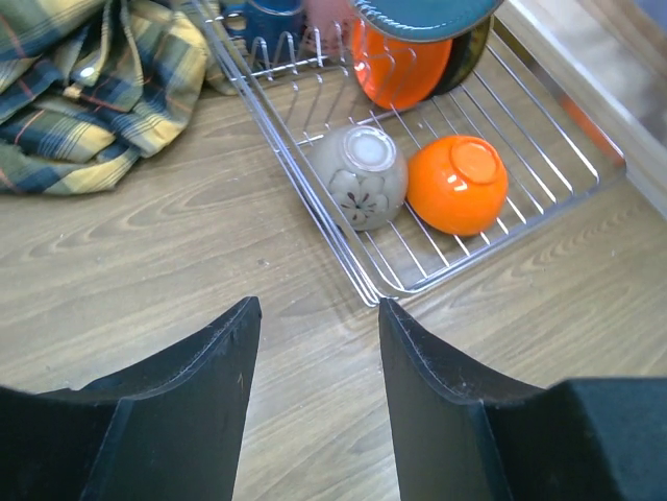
How wide do my fingers need to spread to hold the beige bowl near (x=357, y=175) (m)? Leave out the unit.
0.083
Which sits further from the lens, the dish rack or the orange bowl near (x=456, y=183)?
dish rack
For this image, determine the depth of the beige bowl near (x=357, y=175). I need it in m. Leave out the unit.
0.372
